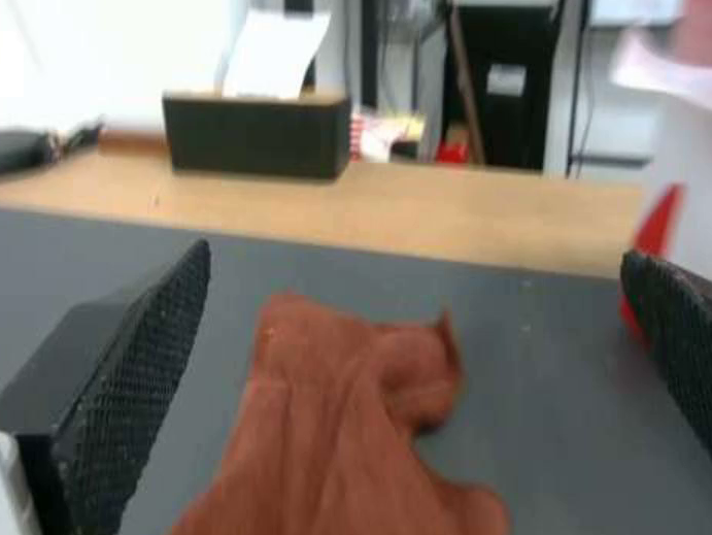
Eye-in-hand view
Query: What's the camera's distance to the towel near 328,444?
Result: 0.256 m.
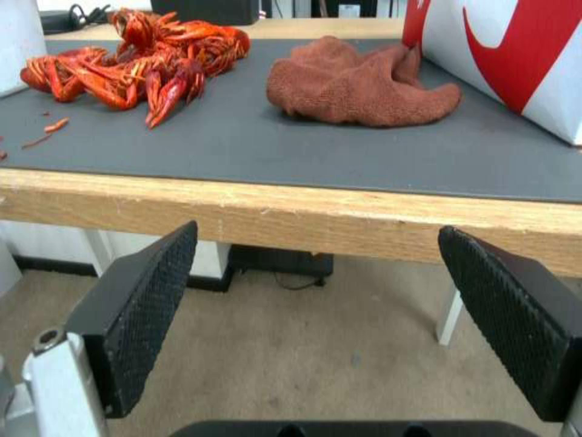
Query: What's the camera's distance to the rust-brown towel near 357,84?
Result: 0.263 m.
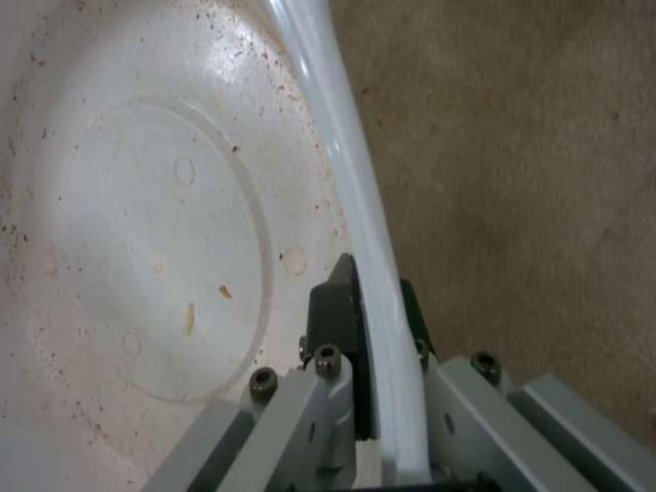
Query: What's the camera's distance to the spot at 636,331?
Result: 0.597 m.
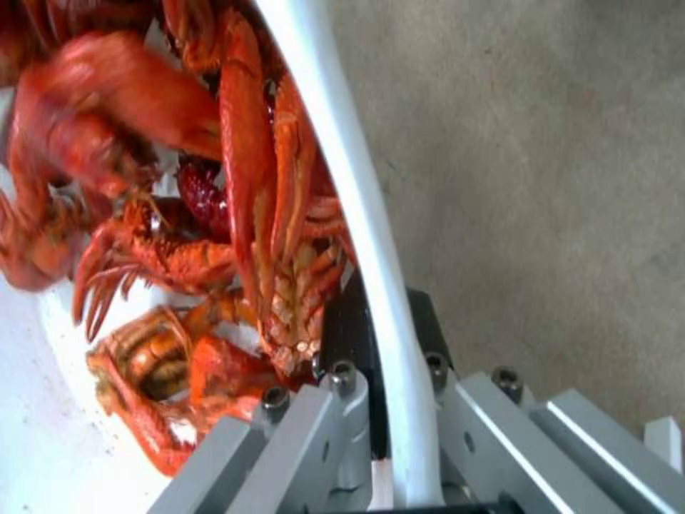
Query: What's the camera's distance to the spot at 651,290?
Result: 0.711 m.
